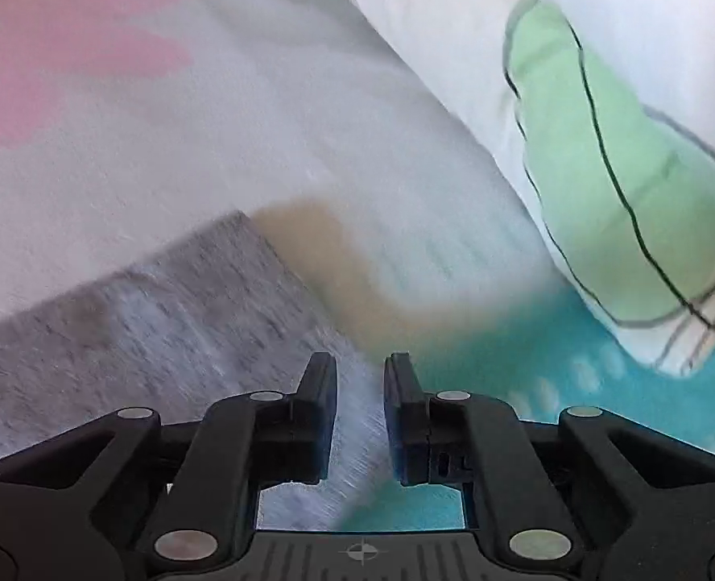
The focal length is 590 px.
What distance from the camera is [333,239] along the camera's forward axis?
256 millimetres

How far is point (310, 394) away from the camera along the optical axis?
4.15 inches

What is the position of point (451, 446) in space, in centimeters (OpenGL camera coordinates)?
(1.5, -2.6, -9.7)

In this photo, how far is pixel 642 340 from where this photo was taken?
24.1cm

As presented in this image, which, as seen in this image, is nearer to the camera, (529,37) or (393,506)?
(393,506)

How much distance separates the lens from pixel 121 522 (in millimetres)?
70

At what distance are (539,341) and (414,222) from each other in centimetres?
7.5

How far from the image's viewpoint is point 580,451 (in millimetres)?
82

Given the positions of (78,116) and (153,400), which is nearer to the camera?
(153,400)

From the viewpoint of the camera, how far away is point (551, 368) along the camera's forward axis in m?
0.237

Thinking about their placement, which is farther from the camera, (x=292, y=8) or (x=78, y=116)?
(x=292, y=8)

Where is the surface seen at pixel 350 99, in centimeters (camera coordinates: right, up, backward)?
(-0.4, 9.7, -29.9)

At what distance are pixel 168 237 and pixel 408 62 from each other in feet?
0.538

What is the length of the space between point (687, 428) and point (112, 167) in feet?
0.929

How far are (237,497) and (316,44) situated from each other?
0.972ft

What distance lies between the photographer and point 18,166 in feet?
0.825

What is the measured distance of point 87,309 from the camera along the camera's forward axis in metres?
0.220

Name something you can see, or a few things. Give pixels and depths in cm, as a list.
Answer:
- pants [60,362]: 20.8 cm
